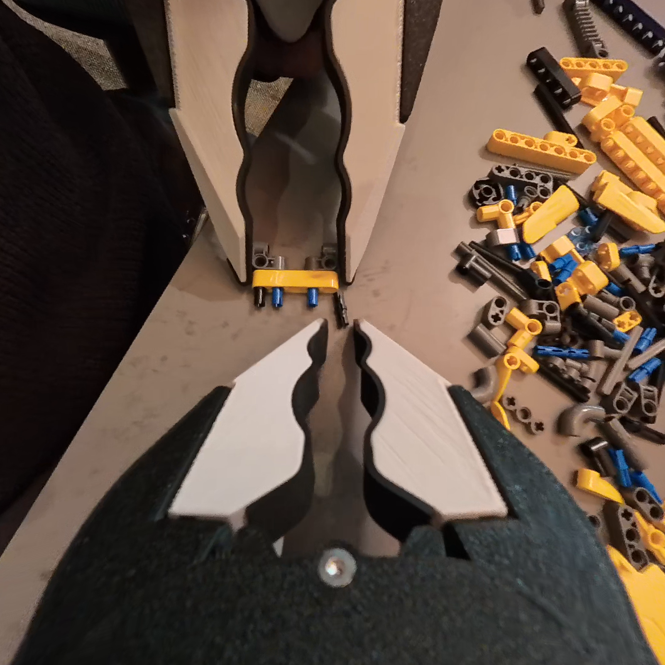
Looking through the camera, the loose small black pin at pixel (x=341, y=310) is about 156 mm away.
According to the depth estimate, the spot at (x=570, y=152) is 181 mm from the camera.
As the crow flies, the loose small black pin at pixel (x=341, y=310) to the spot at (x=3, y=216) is 168 mm.
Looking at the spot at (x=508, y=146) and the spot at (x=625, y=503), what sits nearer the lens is the spot at (x=625, y=503).
